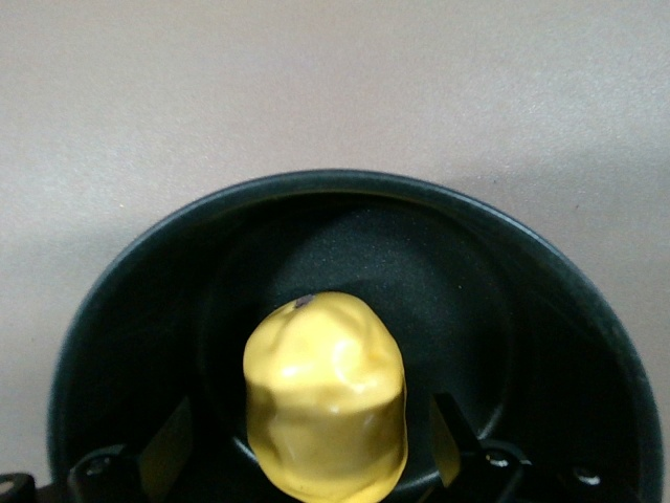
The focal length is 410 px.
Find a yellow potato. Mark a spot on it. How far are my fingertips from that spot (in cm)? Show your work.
Where the fingertips would meet: at (310, 400), depth ≈ 16.4 cm
Yellow potato: at (326, 402), depth ≈ 13.8 cm
Ahead = object depth − fingertip depth = 13.8 − 16.4 = -2.6 cm
Right of the fingertips ≈ 0.7 cm
Down from the fingertips ≈ -0.9 cm
Distance = √(ahead² + right² + down²) = √((-2.6)² + 0.7² + (-0.9)²) = 2.8 cm
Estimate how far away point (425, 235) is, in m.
0.18
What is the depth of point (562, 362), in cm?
14.7
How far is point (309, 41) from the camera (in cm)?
17.3
